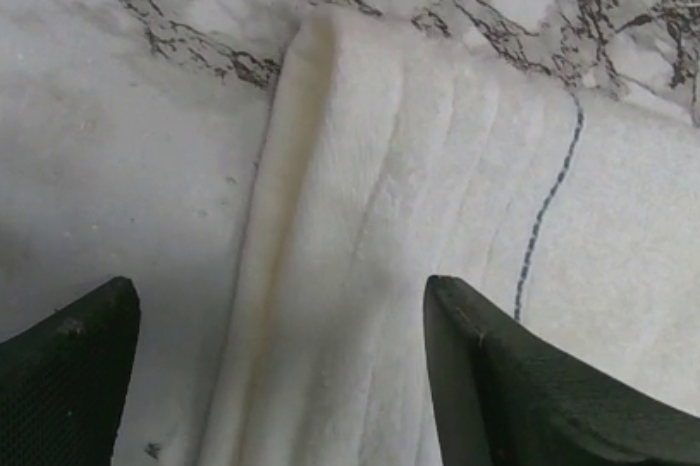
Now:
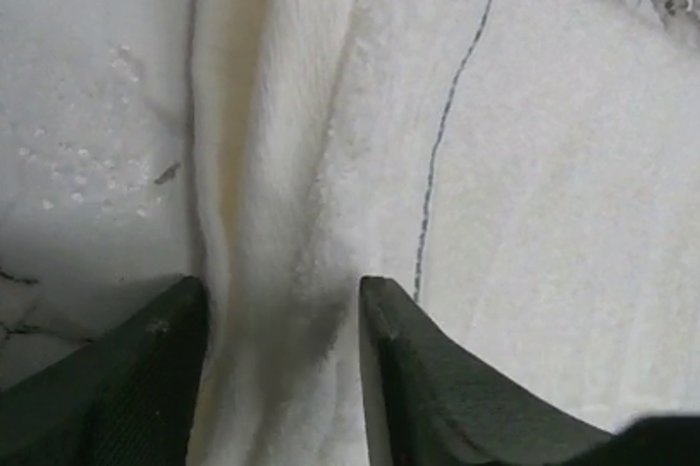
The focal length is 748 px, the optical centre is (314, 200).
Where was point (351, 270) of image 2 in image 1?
hidden
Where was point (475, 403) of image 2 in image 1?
on the gripper
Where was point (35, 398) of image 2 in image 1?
on the gripper
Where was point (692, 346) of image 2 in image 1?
out of view
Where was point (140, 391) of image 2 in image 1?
on the gripper
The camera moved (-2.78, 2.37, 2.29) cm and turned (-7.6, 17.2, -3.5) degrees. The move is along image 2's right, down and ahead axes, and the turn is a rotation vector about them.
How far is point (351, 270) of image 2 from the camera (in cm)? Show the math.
Match in image 1: hidden, so can't triangulate
Depth ~ 16.1 cm
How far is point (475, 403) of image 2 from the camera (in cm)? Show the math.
Match in image 1: it moves with the camera, so can't triangulate
Depth ~ 8.3 cm
